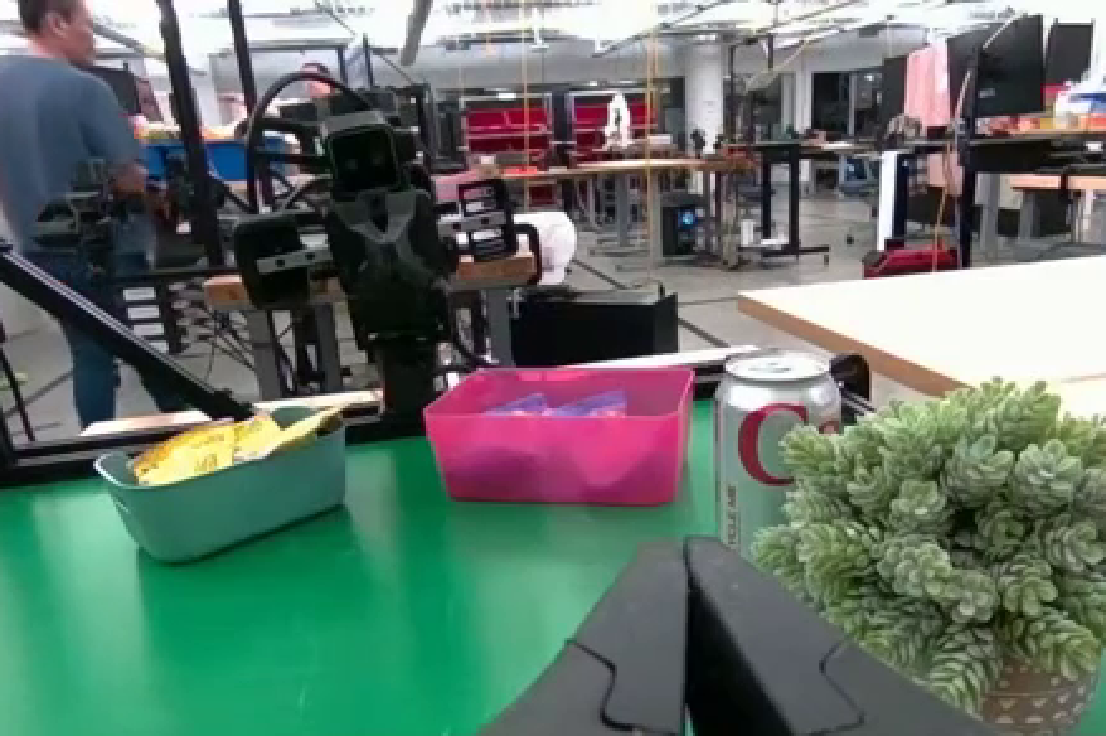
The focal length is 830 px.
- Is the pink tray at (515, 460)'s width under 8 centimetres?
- no
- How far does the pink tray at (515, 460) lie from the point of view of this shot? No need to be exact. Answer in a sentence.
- I'd say 59 centimetres.
